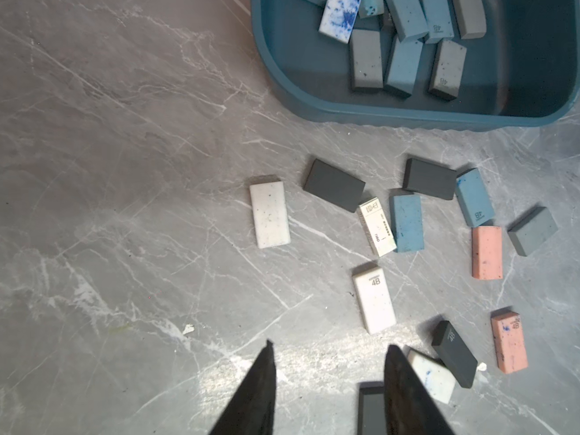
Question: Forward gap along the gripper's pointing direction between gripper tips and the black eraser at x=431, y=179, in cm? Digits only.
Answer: 16.8

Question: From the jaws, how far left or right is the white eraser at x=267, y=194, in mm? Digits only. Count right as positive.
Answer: -48

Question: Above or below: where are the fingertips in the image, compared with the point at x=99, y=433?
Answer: Above

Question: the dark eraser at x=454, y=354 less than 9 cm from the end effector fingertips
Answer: No

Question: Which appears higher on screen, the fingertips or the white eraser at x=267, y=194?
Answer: The white eraser at x=267, y=194

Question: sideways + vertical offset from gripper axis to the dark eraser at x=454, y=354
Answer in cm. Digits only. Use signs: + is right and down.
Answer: +10.0, +13.1

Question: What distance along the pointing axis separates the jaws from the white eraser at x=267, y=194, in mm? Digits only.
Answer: 133

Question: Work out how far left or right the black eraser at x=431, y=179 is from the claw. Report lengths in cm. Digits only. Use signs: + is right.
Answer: +8.4

